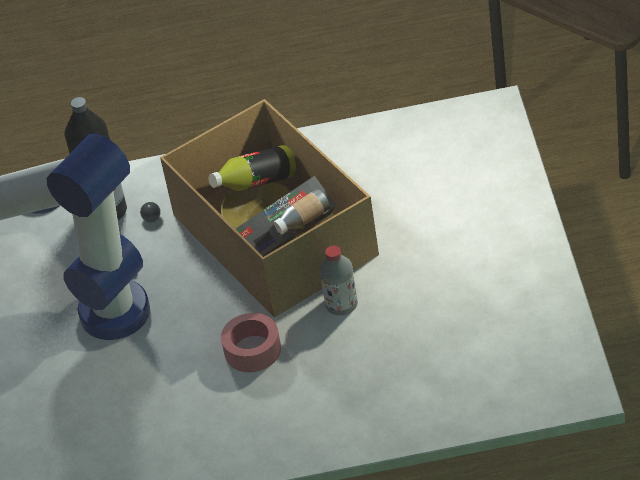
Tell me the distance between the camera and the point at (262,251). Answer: About 4.70 meters
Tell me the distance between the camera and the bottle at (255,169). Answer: About 4.82 meters
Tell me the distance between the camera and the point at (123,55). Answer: About 6.48 meters
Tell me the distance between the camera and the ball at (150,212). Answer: About 4.90 meters
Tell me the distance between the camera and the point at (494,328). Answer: About 4.61 meters
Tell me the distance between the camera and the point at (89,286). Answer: About 4.61 meters
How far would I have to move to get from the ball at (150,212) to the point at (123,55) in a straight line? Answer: About 1.65 meters
